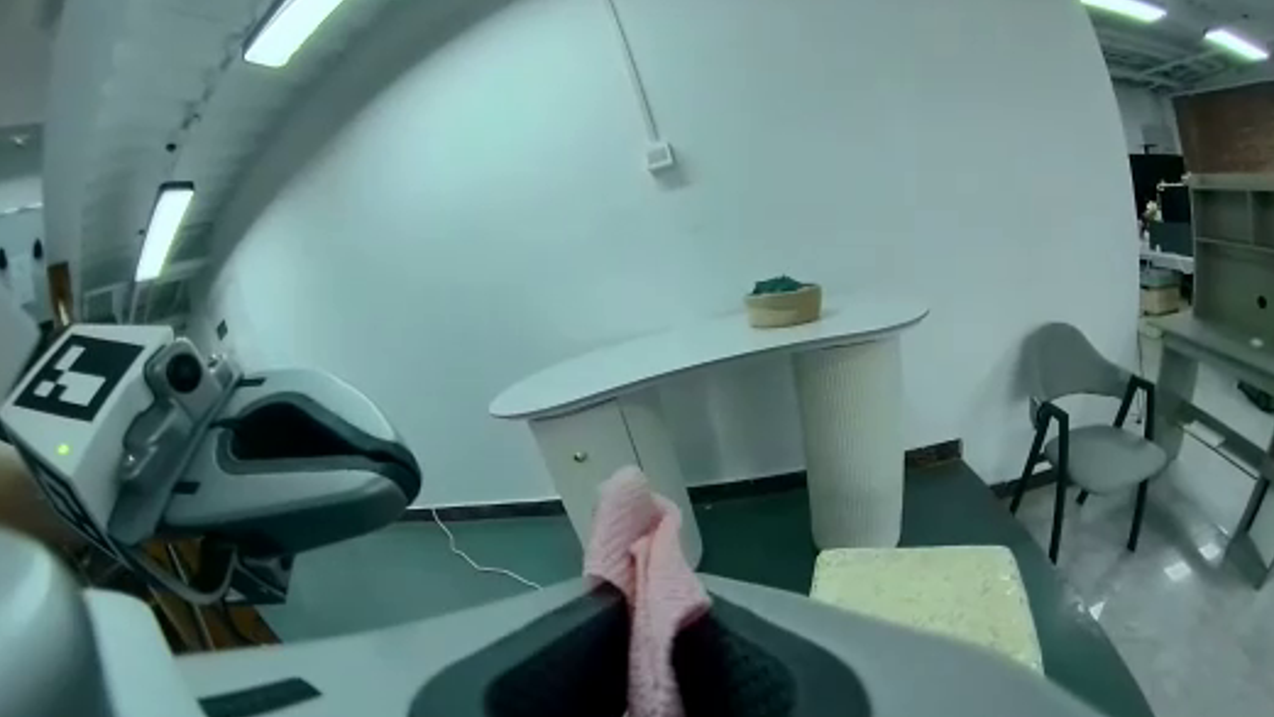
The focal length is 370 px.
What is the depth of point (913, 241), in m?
1.035
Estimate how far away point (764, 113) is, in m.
1.007
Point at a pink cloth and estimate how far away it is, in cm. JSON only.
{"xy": [632, 546], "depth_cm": 10.4}
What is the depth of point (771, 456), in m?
1.410
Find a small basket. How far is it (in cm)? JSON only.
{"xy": [773, 307], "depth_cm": 88.3}
